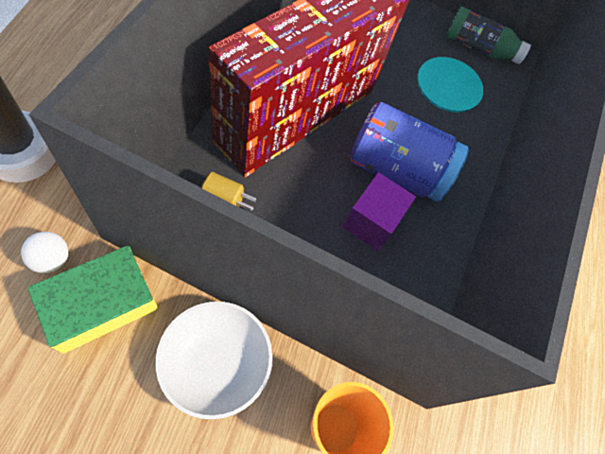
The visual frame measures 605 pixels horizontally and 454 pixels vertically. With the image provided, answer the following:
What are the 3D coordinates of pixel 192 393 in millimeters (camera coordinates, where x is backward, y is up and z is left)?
(-471, -165, 109)

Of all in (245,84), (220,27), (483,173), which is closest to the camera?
(245,84)

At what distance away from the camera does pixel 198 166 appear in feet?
1.921

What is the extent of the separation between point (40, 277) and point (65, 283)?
2.31 inches

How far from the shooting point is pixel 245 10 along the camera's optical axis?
22.92 inches

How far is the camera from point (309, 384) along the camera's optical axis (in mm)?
500

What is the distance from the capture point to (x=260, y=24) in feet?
1.576

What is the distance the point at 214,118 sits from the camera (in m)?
0.554

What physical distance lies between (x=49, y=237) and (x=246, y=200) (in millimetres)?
214

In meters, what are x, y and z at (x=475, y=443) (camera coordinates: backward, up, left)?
(-0.499, -0.226, -0.180)

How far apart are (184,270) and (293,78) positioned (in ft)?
0.734

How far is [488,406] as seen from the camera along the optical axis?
0.517 metres

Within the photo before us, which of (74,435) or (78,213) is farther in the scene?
(78,213)

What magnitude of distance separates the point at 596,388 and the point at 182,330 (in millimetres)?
467

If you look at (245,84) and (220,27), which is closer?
(245,84)

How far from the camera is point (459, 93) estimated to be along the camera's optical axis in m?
0.695

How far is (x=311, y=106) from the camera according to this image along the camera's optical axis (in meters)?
0.568

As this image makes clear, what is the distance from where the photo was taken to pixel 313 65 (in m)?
0.494

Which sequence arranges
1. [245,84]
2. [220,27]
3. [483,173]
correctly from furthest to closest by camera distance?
[483,173] > [220,27] > [245,84]

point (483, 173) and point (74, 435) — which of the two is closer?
point (74, 435)

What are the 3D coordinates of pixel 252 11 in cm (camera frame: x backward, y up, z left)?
(-60.6, 27.3, 6.3)

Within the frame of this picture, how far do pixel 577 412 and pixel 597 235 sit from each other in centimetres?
23.7

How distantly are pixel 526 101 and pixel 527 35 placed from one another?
13.3 cm
